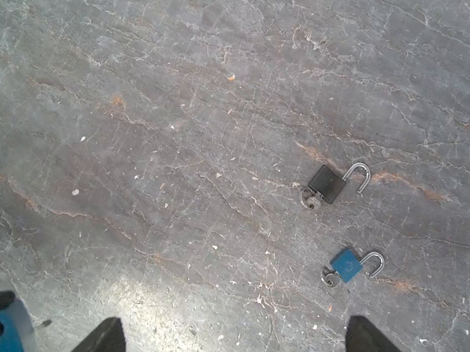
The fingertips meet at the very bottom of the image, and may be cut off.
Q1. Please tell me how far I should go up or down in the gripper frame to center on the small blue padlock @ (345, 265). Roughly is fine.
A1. 5 inches down

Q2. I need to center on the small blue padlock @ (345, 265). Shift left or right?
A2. right

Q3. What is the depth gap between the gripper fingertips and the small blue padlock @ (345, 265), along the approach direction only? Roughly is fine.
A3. about 6 inches

